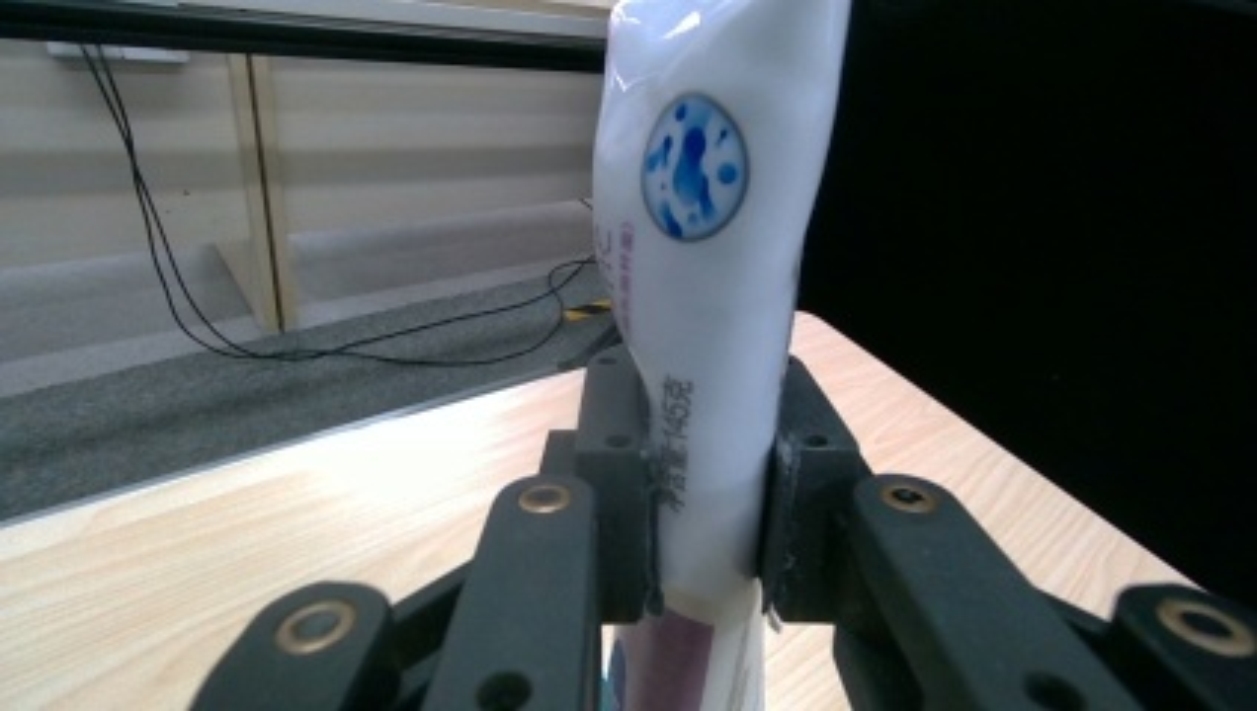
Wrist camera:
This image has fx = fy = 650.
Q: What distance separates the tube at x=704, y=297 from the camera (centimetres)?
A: Roughly 7.2 centimetres
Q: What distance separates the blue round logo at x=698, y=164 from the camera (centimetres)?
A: Roughly 6.6 centimetres
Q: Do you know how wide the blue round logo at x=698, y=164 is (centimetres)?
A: Roughly 1.1 centimetres
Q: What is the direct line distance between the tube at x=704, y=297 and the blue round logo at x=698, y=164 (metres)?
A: Roughly 0.014 metres
